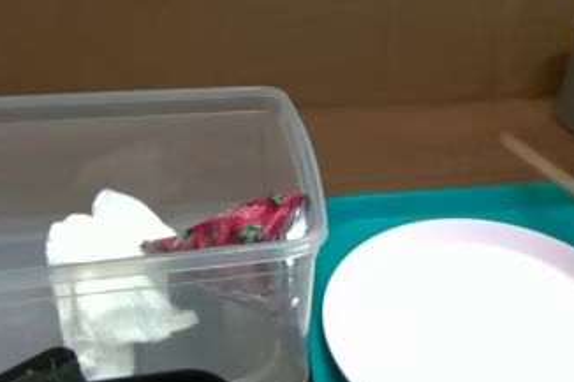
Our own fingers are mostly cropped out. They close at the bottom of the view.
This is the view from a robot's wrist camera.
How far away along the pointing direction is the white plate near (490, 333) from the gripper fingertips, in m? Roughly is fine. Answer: around 0.19 m
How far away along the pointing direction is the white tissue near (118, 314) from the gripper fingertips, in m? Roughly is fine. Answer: around 0.12 m
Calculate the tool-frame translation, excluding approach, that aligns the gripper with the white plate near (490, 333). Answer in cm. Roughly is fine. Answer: 7 cm right, then 15 cm down
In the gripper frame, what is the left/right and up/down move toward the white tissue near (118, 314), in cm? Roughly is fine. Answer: 10 cm left, then 8 cm down
